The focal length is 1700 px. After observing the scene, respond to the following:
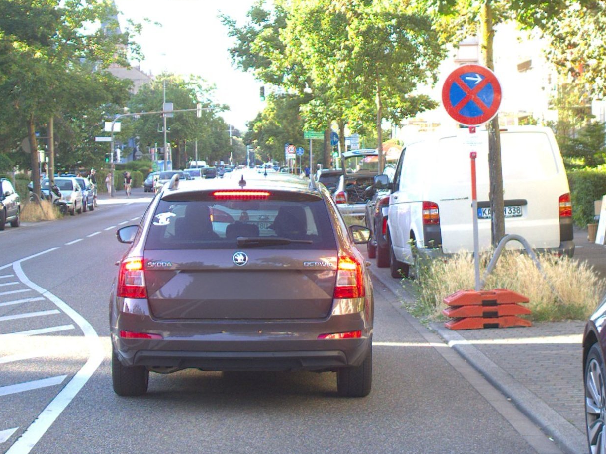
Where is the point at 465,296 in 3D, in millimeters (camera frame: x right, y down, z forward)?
(1636, 695, 17128)

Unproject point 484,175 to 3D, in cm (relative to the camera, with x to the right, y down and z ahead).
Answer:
(212, -60, 1991)

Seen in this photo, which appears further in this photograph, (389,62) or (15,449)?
(389,62)

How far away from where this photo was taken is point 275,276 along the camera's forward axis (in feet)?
33.7

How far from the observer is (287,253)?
10.3 meters

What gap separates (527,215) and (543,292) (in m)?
3.18

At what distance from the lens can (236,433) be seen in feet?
32.8

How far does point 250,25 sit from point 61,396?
57.6 metres

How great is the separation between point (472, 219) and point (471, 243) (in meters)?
0.28

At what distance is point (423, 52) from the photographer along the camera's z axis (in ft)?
119

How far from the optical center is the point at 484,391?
11.9 meters

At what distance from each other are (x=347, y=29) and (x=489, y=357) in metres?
22.3

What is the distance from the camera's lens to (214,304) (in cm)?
1025

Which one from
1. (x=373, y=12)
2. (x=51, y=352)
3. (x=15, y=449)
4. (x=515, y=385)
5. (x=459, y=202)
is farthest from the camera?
(x=373, y=12)

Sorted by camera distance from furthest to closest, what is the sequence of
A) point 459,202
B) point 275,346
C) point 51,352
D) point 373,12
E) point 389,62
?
1. point 389,62
2. point 373,12
3. point 459,202
4. point 51,352
5. point 275,346

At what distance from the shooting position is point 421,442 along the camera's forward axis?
31.8 ft

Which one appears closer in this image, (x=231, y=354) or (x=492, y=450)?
(x=492, y=450)

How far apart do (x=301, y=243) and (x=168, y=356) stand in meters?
1.05

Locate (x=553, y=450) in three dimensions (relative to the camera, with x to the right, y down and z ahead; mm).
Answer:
(1384, 1225, 9399)

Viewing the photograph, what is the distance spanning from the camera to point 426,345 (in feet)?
49.6

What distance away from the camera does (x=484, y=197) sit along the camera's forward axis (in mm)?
19853

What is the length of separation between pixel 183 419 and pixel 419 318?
7.55m

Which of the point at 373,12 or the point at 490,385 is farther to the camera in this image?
the point at 373,12
